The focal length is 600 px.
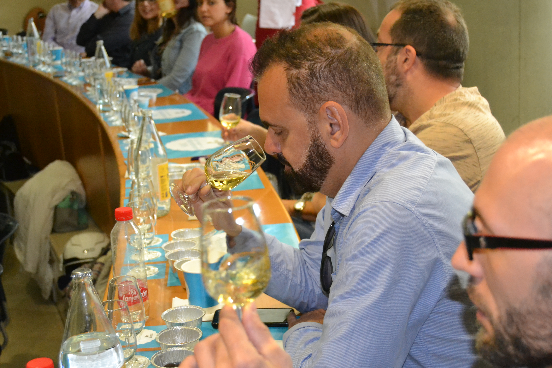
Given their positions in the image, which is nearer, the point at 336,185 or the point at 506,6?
the point at 336,185

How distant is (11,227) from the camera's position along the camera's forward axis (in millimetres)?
2498

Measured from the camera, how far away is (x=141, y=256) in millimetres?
1686

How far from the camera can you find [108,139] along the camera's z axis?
3192mm

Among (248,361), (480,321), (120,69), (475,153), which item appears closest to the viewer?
(248,361)

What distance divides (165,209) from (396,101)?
41.5 inches

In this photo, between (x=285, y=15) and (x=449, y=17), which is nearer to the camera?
(x=449, y=17)

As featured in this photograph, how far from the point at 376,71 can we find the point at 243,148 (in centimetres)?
49

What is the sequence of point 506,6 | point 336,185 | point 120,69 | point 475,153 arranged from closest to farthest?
point 336,185
point 475,153
point 506,6
point 120,69

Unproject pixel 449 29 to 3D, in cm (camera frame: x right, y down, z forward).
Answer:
(69, -62, 240)

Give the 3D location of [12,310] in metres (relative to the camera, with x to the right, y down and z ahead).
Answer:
(-1.64, 0.78, 3.70)

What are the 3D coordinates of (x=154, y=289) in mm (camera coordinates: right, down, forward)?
(-337, 291, 1646)

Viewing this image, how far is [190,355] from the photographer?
2.98 ft

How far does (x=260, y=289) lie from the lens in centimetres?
93

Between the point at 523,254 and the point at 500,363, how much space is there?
0.63 ft

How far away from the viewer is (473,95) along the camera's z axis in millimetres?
2342

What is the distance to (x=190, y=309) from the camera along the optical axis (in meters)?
1.36

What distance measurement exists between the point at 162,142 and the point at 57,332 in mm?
1304

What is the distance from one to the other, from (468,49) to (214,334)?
2.22 metres

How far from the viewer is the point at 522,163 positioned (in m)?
0.86

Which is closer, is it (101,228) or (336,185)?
(336,185)

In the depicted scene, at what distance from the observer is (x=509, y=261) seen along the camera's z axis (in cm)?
86

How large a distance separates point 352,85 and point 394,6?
135 cm
